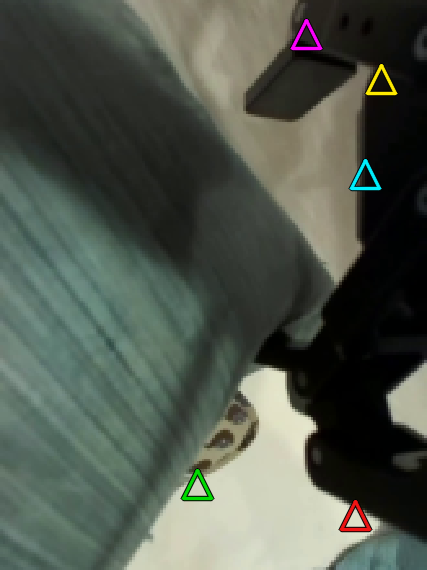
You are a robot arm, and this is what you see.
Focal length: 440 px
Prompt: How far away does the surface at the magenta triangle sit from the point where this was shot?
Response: Approximately 4.7 in

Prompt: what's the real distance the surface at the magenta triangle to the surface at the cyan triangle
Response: Approximately 1.9 in

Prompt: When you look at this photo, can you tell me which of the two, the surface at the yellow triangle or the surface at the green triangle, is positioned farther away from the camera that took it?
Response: The surface at the green triangle

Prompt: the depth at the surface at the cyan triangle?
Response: Approximately 3.8 in

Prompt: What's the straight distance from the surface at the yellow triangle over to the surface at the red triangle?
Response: Approximately 17.3 in

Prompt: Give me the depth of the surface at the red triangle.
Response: Approximately 16.5 in

